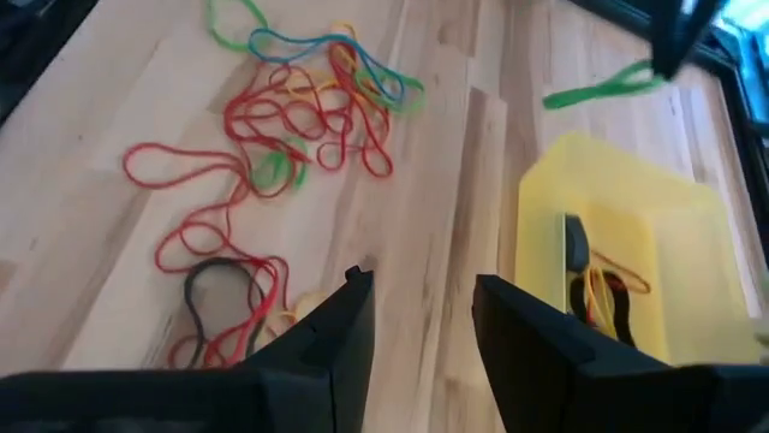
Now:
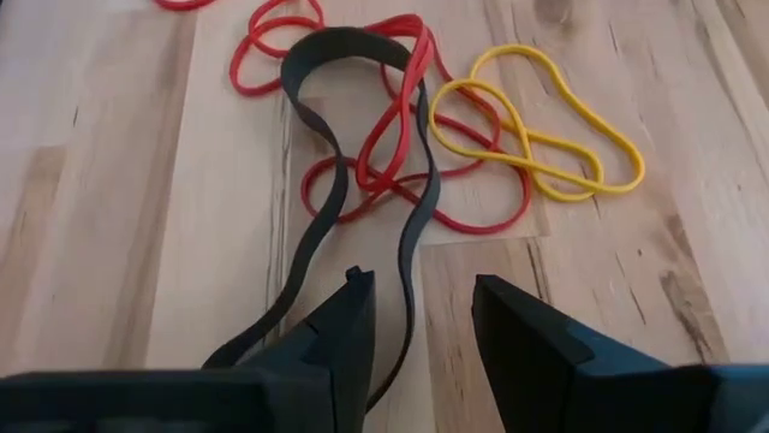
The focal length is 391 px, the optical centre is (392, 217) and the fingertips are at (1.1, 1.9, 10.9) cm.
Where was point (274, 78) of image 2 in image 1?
[183, 266]
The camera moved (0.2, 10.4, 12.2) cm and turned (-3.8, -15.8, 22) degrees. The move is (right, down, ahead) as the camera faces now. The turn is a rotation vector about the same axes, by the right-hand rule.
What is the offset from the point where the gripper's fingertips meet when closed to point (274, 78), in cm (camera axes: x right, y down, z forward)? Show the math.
Match in image 1: (183, 266)
Lens distortion: small
With the camera's turn undone = (183, 266) rotated by (3.8, 15.8, -22) degrees = (330, 285)
Parallax in y = 285 − 78 = 207 px
Pixels from centre = 285 − 217 = 68 px
Depth = (focal length × move down − pixels from centre × move ahead) / parallax = (391 × 10.4 − 68 × 12.2) / 207 = (4066.4 − 829.6) / 207 = 3236.8 / 207 = 15.6 cm
Right of the camera = (x − centre x) × depth / focal length = (274 − 392) × 15.6 / 391 = -4.7 cm
Down from the camera = (y − centre y) × depth / focal length = (78 − 217) × 15.6 / 391 = -5.5 cm
From the fingertips = (right, down, depth) − fingertips = (-4.7, -5.5, 15.6) − (1.1, 1.9, 10.9) = (-5.8, -7.4, 4.7) cm
If I closed now, would that point be between the fingertips? no
